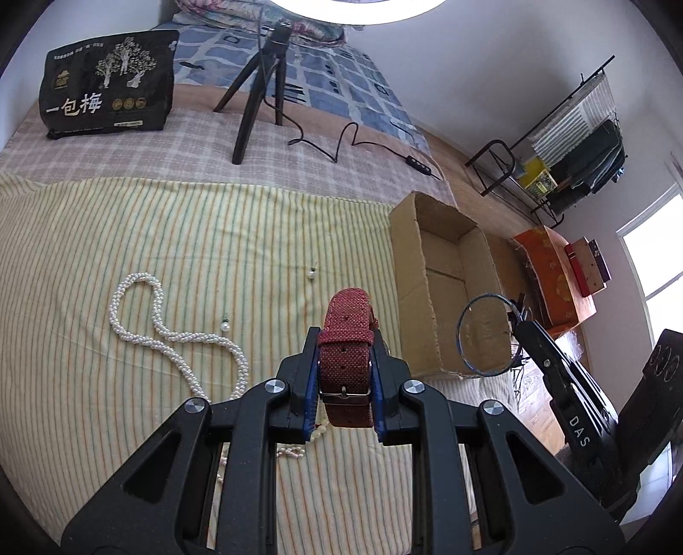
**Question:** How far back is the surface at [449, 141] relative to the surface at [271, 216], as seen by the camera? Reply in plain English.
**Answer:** Around 1507 millimeters deeper.

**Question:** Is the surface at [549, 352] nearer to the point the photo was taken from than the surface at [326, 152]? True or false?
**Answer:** True.

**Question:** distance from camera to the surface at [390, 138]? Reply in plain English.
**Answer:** Estimated at 554 millimeters.

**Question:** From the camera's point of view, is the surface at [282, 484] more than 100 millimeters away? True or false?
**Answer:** True.

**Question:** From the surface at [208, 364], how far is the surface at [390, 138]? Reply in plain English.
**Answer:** 574 millimeters or so.

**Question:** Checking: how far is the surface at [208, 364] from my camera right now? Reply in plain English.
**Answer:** The surface at [208, 364] sits about 196 millimeters away.

